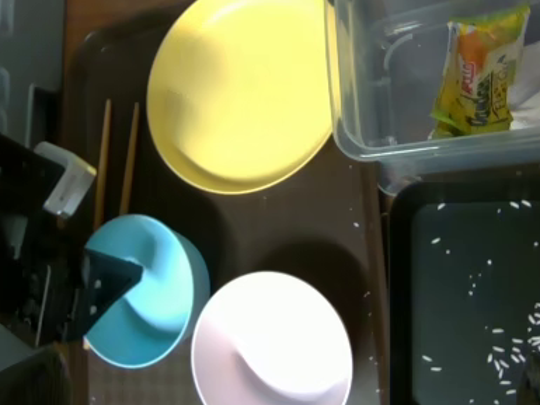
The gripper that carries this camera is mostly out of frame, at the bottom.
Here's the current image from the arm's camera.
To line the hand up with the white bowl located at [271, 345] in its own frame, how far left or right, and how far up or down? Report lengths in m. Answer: The alignment correction needed for the white bowl located at [271, 345] in the gripper's frame is 0.014 metres to the left and 0.161 metres down.
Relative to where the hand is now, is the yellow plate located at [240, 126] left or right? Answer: That's left.
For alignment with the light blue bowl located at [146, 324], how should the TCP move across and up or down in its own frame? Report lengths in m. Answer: The gripper should go 0.126 metres to the left and 0.175 metres down.
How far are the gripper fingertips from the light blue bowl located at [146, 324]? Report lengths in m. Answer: approx 0.334 metres
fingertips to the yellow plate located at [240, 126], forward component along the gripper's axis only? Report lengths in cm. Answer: Roughly 31.4 centimetres ahead of the tips.
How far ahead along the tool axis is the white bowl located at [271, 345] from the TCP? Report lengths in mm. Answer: About 212 millimetres, forward only.
